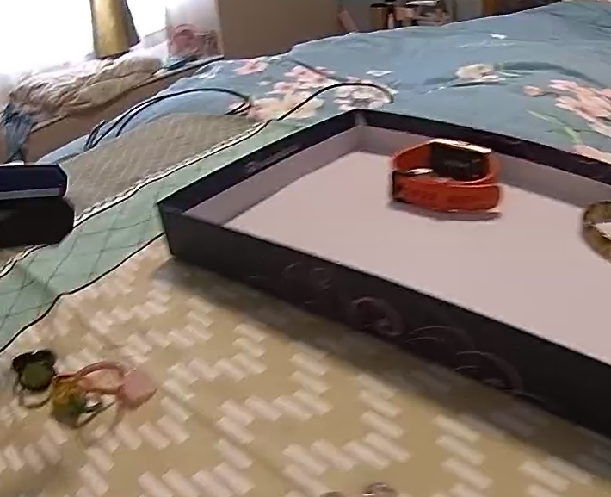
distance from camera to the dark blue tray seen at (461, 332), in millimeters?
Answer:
178 millimeters
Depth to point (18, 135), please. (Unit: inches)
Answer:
74.7 inches
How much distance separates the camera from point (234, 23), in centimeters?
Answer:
248.8 centimeters
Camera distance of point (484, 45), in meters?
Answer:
1.077 meters
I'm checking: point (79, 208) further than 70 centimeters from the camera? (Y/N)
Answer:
N
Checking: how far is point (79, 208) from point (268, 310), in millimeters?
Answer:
219 millimeters
